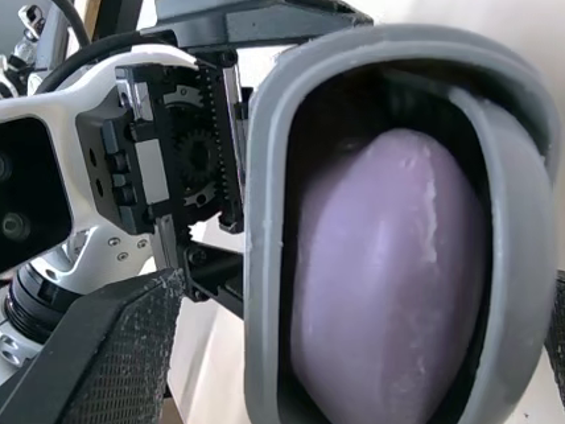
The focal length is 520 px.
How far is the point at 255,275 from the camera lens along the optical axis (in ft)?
0.235

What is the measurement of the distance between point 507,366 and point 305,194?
0.036 meters

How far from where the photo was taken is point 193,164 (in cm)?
16.3

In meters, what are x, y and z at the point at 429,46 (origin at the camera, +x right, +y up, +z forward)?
(0.019, 0.022, 0.068)

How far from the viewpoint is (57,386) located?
6.0 centimetres

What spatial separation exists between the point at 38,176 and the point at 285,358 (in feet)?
0.332

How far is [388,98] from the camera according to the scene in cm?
7.8

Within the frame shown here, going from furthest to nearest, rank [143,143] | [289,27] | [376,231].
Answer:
[143,143]
[289,27]
[376,231]

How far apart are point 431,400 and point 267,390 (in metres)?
0.023

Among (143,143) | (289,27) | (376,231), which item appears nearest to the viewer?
(376,231)

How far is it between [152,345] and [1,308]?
0.262 m

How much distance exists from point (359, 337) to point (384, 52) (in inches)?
1.47

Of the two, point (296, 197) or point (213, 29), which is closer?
point (296, 197)

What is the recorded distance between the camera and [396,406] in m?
0.065

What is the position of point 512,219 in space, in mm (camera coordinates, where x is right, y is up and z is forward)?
(29, -1, 63)

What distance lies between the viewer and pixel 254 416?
75 millimetres

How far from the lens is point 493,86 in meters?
0.074

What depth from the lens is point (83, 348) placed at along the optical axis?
6.6 cm

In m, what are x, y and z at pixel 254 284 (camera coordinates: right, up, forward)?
(-0.004, -0.010, 0.072)

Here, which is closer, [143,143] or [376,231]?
[376,231]

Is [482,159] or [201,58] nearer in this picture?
[482,159]

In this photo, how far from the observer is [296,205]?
0.074 meters
